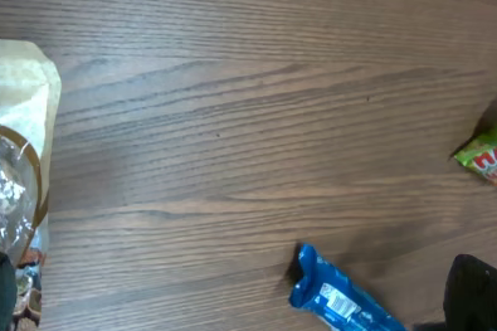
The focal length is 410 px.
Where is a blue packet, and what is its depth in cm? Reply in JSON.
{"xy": [325, 295], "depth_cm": 37.4}
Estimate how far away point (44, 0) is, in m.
0.30
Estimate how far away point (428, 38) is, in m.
0.46
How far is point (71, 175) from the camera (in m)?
0.32
